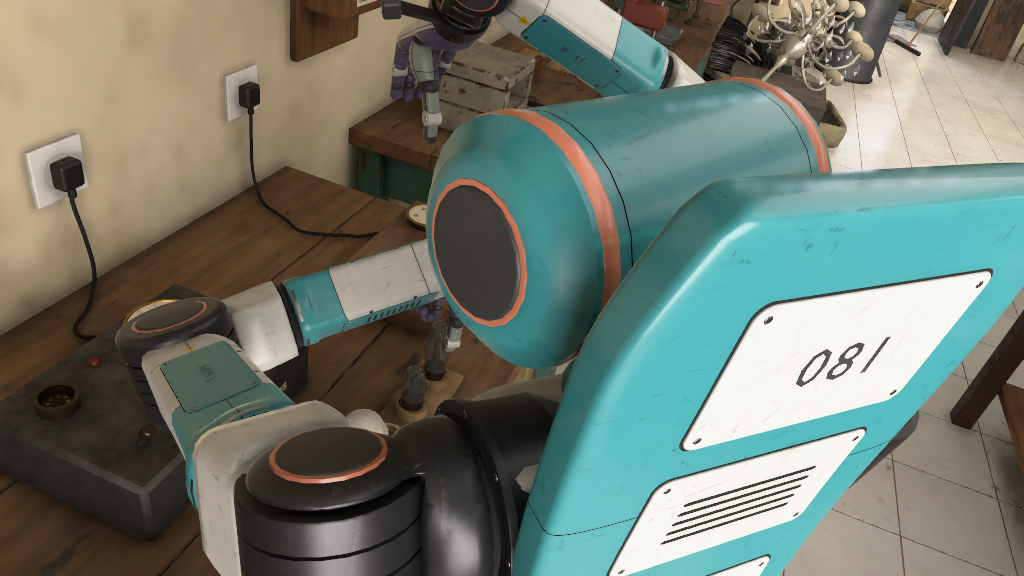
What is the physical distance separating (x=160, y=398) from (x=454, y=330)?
43.7 cm

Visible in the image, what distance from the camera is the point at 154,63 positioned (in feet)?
3.617

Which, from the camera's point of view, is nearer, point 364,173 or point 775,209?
point 775,209

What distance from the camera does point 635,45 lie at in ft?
2.448

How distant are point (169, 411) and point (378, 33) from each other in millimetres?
1377

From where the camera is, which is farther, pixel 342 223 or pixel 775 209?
pixel 342 223

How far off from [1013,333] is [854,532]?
2.983ft

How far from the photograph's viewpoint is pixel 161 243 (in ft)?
4.067

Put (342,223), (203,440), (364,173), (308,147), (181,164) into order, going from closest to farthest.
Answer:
(203,440), (181,164), (342,223), (308,147), (364,173)

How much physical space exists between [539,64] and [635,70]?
5.170 feet

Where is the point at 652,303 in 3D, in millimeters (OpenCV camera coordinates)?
(49, 5, 257)

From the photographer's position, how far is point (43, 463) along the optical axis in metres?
0.786

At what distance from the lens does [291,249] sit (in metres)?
1.292

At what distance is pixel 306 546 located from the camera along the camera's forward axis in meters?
0.359

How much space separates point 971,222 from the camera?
29.3 cm

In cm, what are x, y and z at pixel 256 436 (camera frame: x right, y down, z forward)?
(-15.2, 8.8, 43.5)

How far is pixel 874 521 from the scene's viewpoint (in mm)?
2178

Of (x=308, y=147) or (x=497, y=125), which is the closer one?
(x=497, y=125)

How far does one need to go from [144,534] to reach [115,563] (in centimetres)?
3.8

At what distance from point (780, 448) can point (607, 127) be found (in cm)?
18.4

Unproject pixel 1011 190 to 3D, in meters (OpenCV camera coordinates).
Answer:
(0.202, -0.039, 0.296)

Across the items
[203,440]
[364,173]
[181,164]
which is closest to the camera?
[203,440]

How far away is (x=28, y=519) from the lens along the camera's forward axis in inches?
31.28
